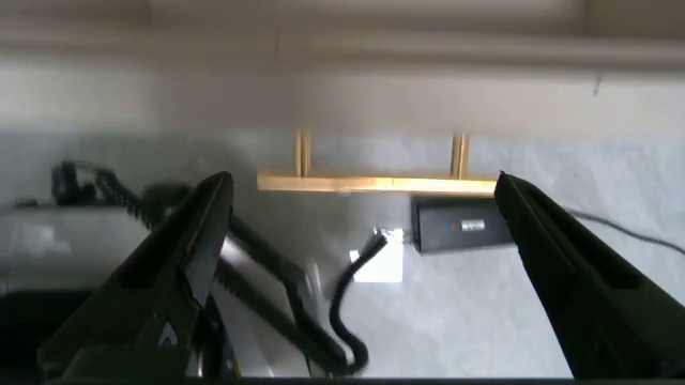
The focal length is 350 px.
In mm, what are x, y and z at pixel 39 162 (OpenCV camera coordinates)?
(-560, -61, 640)

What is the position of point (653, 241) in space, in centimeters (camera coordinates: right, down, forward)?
(63.7, 9.4, 69.9)

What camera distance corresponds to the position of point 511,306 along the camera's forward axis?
2.367ft

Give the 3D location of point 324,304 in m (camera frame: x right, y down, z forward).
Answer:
(-0.032, 0.226, 0.716)

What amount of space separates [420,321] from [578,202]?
15.49 inches

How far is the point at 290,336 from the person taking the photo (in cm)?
42.7

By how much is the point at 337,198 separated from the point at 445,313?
1.099ft

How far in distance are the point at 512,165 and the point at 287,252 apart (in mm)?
464

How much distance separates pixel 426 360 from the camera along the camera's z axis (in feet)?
2.464

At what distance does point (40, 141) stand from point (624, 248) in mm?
1155

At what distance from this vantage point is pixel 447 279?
0.707 m

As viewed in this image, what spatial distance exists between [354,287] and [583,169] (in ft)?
1.655

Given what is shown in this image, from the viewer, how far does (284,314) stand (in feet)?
1.401

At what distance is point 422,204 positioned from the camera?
0.654 metres

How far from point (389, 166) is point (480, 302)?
0.346 meters

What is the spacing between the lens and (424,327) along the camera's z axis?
2.399ft

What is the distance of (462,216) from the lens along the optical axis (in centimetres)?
65.9

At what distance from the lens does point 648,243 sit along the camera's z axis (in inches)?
27.55
